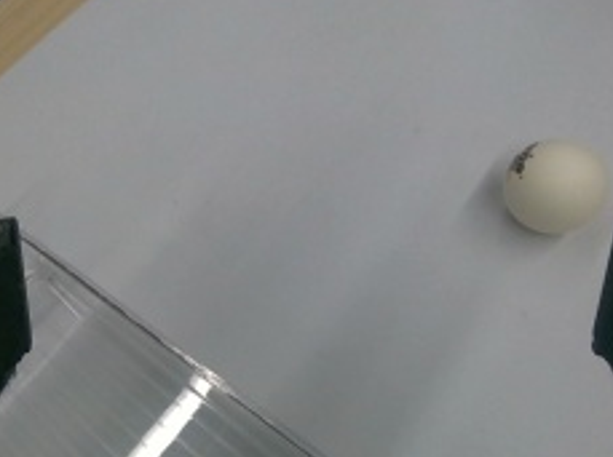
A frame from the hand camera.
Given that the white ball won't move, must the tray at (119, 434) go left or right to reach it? Right.
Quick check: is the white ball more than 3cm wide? Yes.
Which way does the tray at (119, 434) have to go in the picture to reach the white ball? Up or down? Up.
